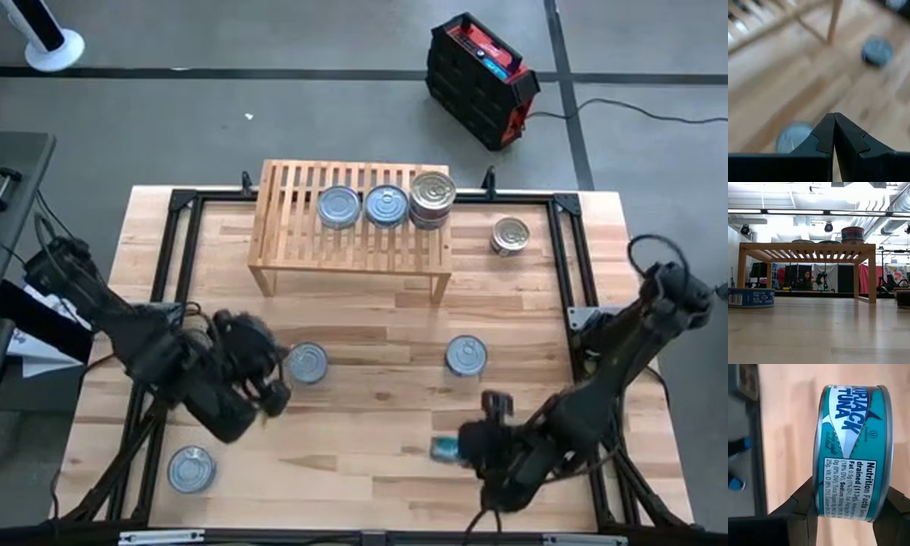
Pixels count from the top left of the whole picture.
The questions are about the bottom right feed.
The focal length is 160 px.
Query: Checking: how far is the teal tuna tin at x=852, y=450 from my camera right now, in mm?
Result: It's about 70mm away.
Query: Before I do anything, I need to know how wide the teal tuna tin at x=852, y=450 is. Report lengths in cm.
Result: Approximately 3.4cm.
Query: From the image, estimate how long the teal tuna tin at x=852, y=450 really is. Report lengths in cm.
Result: It measures roughly 6.7cm.
